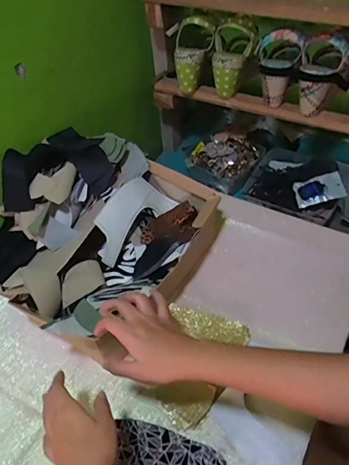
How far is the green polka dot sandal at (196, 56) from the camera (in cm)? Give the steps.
Opposite edges: (200, 15), (184, 94)
Real size ≈ 16.4 cm
Apparent size = √((200 - 184)² + (94 - 15)²) = 81 px
Focal length ≈ 400 px
Distance = focal length × real size / apparent size = 400 × 16.4 / 81 = 81.0 cm
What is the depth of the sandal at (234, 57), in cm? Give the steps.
Opposite edges: (236, 16), (225, 99)
Real size ≈ 16.5 cm
Apparent size = √((236 - 225)² + (99 - 16)²) = 84 px
Distance = focal length × real size / apparent size = 400 × 16.5 / 84 = 78.6 cm
